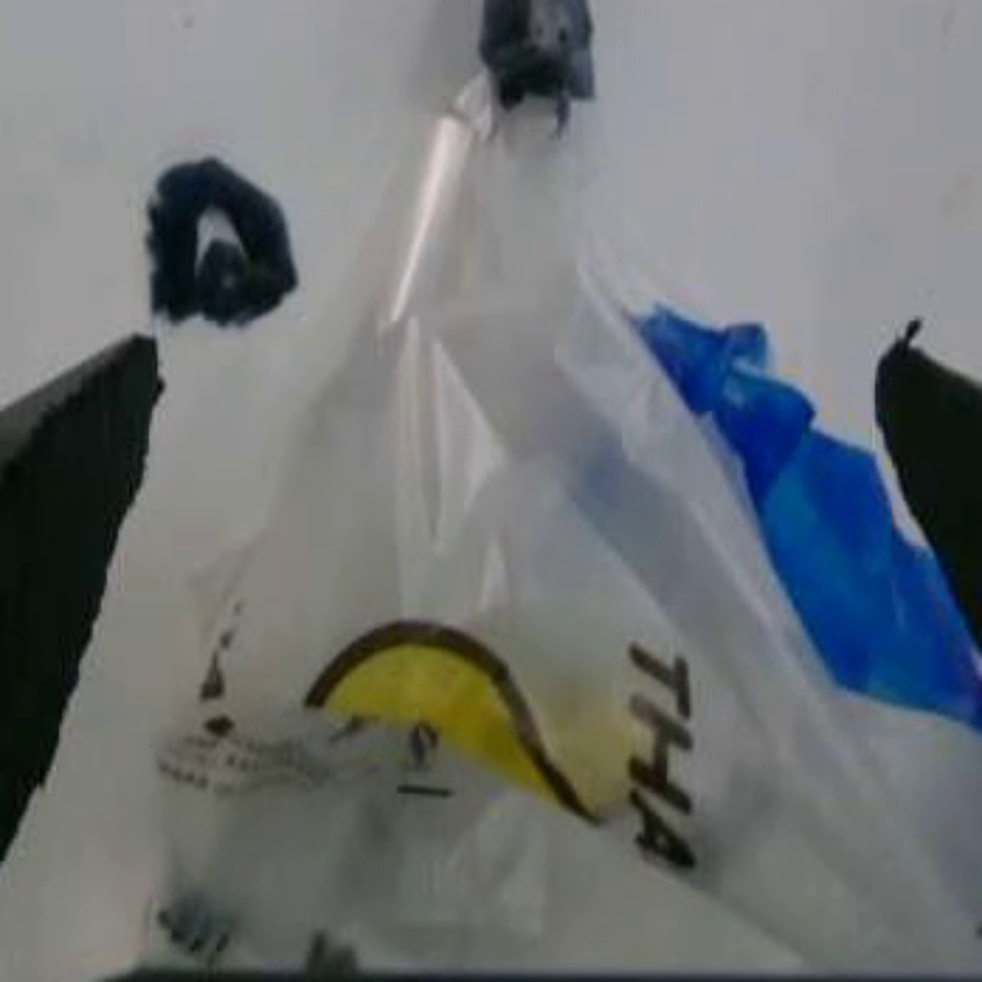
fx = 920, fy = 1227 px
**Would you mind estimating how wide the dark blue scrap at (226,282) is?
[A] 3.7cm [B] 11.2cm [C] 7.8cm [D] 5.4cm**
D

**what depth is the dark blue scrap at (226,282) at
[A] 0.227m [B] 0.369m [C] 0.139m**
B

